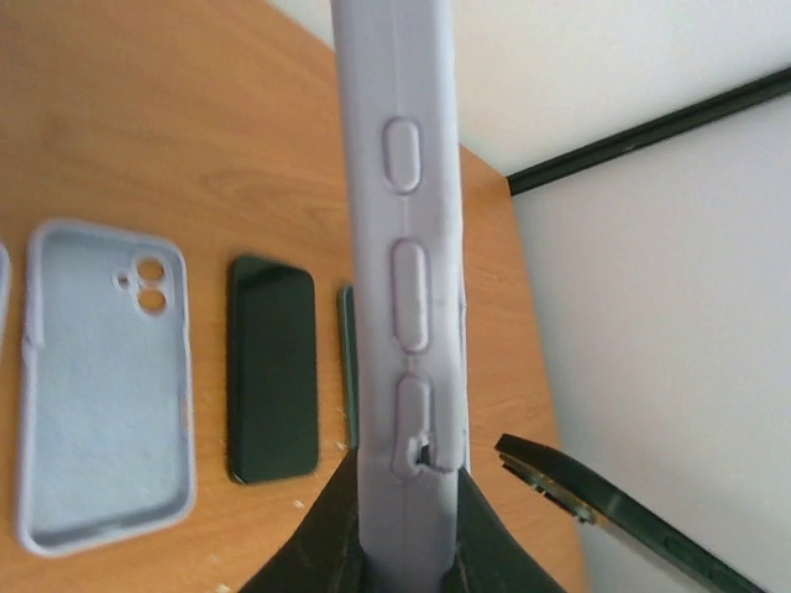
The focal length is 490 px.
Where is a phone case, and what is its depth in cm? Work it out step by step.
Location: (105, 447)
Edges: (106, 227), (106, 542)
Span in the image = 542 - 227 = 315 px
True span: about 15.6 cm
Depth = focal length * true span / span in the image = 490 * 15.6 / 315 = 24.3 cm
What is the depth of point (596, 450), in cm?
75.8
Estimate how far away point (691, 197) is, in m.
0.719
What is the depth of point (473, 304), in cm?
61.0
